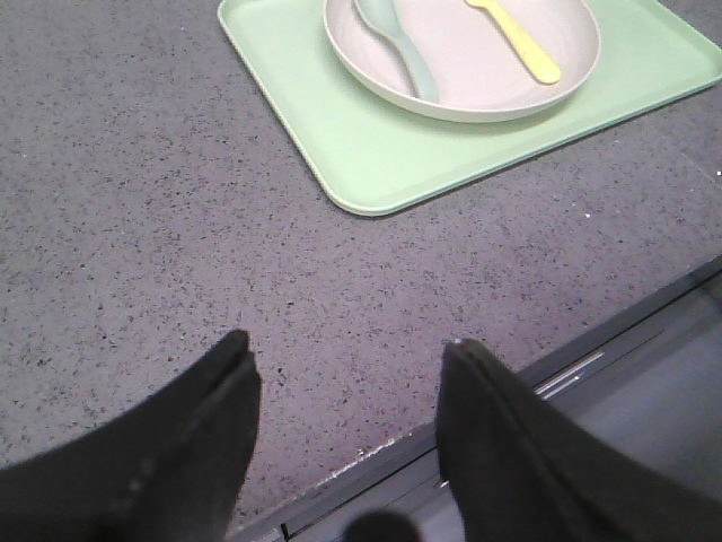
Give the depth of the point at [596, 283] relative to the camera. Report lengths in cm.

35.3 cm

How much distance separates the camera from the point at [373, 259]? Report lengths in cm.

35.4 cm

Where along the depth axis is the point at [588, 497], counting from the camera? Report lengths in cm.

6.6 cm

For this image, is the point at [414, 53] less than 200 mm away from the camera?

no

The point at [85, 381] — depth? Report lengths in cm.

29.9 cm

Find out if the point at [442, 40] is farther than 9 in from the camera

yes

